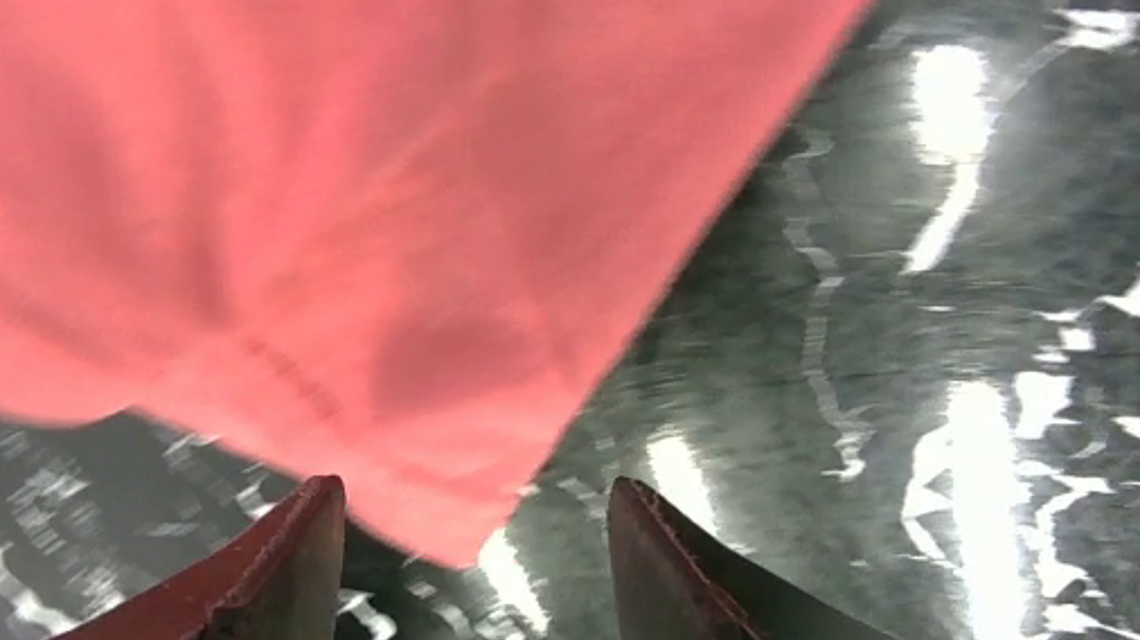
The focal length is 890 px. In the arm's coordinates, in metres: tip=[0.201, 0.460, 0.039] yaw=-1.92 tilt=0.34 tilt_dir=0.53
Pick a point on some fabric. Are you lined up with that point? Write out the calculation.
Fabric: pixel (312, 152)
Where the gripper would land: (500, 434)
Offset right in the picture ≈ -0.030 m
Offset up in the picture ≈ 0.052 m
Picture right, in the arm's axes = (cos(yaw), sin(yaw)) = (cos(-1.92), sin(-1.92)) = (-0.342, -0.940)
Picture up, in the arm's axes = (-sin(yaw), cos(yaw)) = (0.940, -0.342)
Move = offset right * picture right + offset up * picture up = -0.030 * (-0.342, -0.940) + 0.052 * (0.940, -0.342) = (0.059, 0.010) m
New position = tip + move = (0.201, 0.460) + (0.059, 0.010) = (0.260, 0.470) m
Length of the move = sqrt(0.059^2 + 0.010^2) = 0.060 m
Lined up (within 0.02 m)? 0.060 >= 0.02, so no
